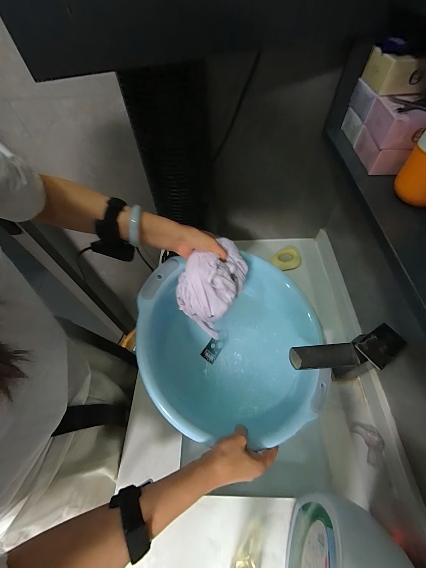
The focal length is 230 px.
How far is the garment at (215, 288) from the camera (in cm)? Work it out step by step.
Edges: (231, 240), (192, 320)
Actual size ≈ 17.8 cm
Apparent size = sqrt((231 - 192)^2 + (320 - 240)^2) = 89 px
Distance = focal length * actual size / apparent size = 230 * 17.8 / 89 = 46.0 cm
